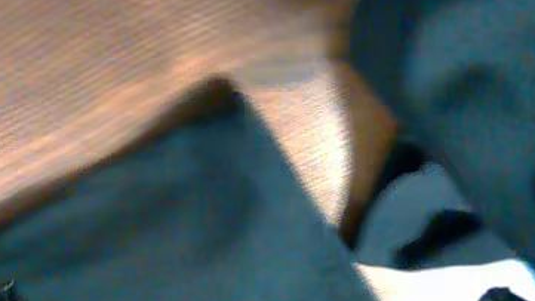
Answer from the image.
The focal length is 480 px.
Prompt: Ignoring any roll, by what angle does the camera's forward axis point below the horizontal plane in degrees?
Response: 66°

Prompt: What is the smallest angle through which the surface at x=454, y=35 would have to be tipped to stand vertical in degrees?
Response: 73°

